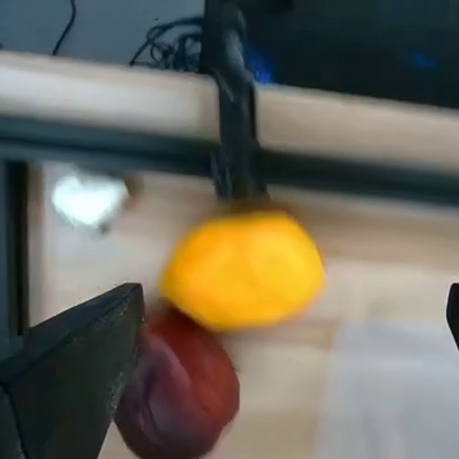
If a wipe transition reveals the image starting from the left edge, is the gripper revealed before or after the red onion at <176, 385>? Answer: after
After applying np.flipud to the image, which would appear higher, the yellow fruit at <242, 269> or the red onion at <176, 385>? Answer: the red onion
